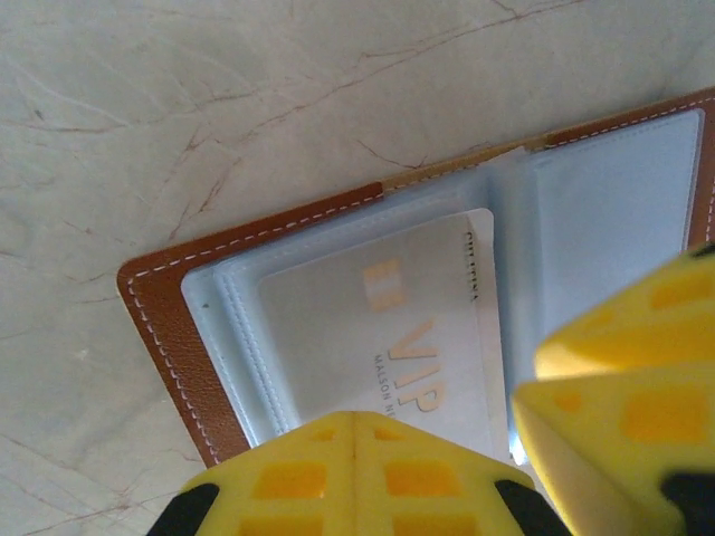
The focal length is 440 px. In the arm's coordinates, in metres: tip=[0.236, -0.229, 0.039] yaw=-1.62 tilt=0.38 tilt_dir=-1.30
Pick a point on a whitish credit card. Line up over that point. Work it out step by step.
Whitish credit card: at (380, 335)
Going straight down, the gripper lands at: (331, 395)
Offset right in the picture ≈ 0.012 m
Offset up in the picture ≈ 0.014 m
Picture right, in the arm's axes = (cos(yaw), sin(yaw)) = (cos(-1.62), sin(-1.62)) = (-0.049, -0.999)
Picture up, in the arm's axes = (-sin(yaw), cos(yaw)) = (0.999, -0.049)
Move = offset right × picture right + offset up × picture up = 0.012 × (-0.049, -0.999) + 0.014 × (0.999, -0.049) = (0.013, -0.013) m
Goal = tip + move = (0.236, -0.229) + (0.013, -0.013) = (0.249, -0.242) m
Length of the move = √(0.013² + (-0.013)²) = 0.018 m
Lined up before the move (within 0.02 m)? 0.018 < 0.02, so yes
